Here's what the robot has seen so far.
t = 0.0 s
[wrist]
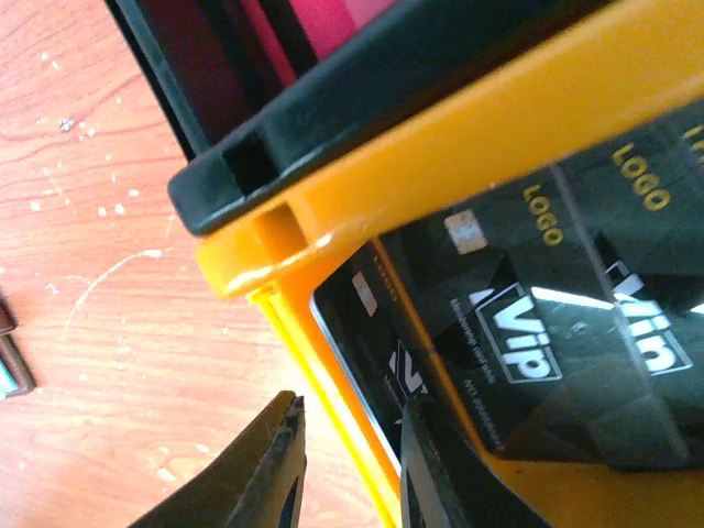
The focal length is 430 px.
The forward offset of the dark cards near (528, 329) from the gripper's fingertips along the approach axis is 2.2 cm.
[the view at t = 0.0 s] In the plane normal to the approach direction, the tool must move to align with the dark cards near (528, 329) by 4.5 cm to the right and 0.5 cm up.
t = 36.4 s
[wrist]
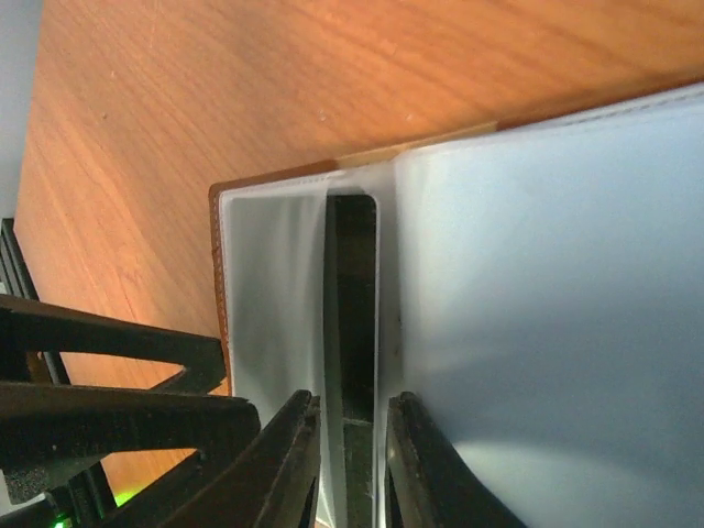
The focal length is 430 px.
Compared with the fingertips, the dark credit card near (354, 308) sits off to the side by 0.1 cm to the left.
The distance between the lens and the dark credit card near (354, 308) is 10.2 cm.
